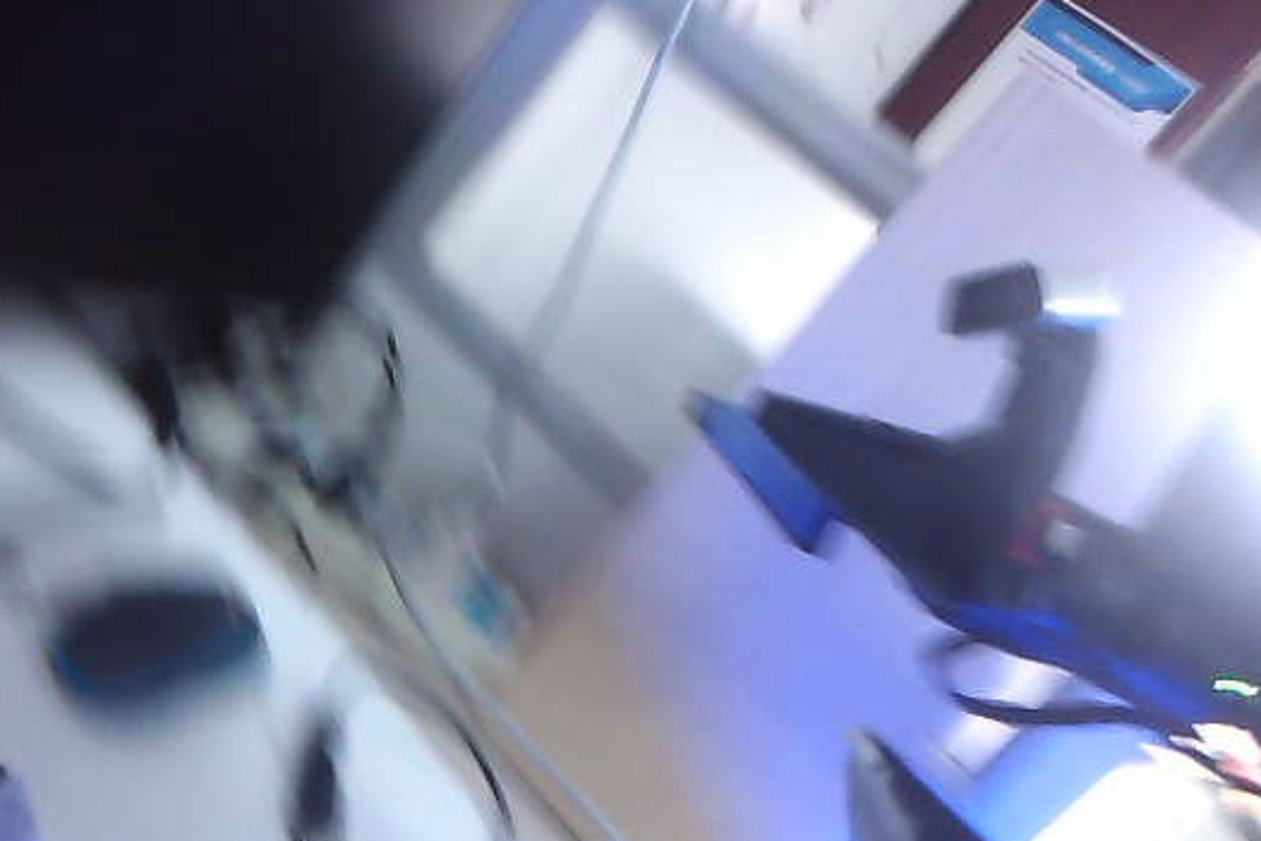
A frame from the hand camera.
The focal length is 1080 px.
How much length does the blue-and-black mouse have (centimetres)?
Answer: 8.2cm
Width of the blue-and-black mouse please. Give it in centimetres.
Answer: 4.8cm
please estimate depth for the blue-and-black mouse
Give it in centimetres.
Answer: 43.8cm
